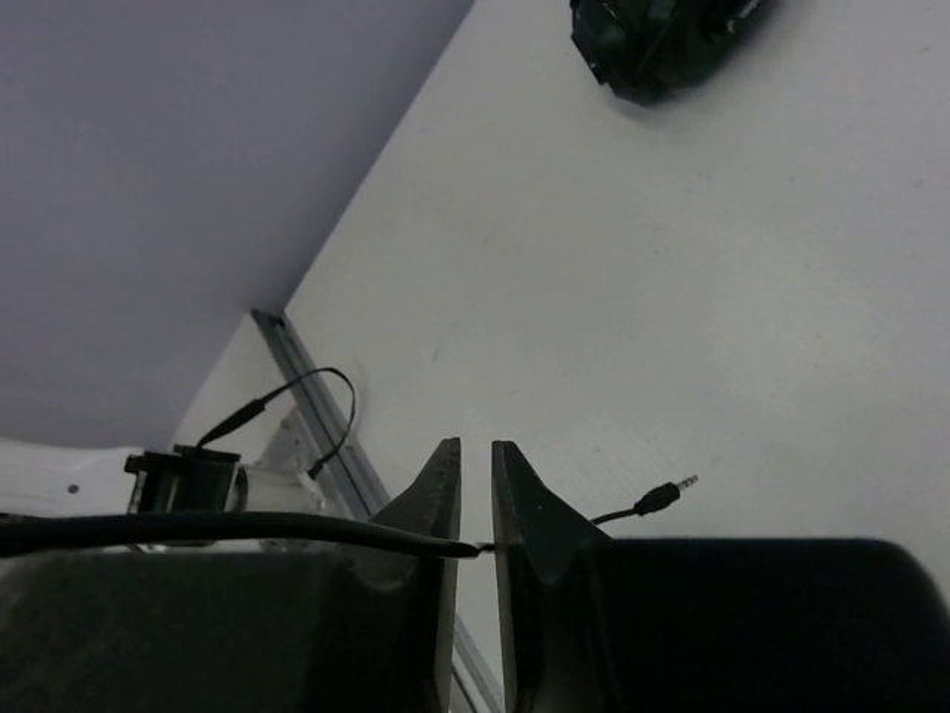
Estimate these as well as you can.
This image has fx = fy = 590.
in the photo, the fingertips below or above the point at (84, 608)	above
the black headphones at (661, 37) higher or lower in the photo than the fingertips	higher
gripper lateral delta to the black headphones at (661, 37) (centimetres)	right: 12
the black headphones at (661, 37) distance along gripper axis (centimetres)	31
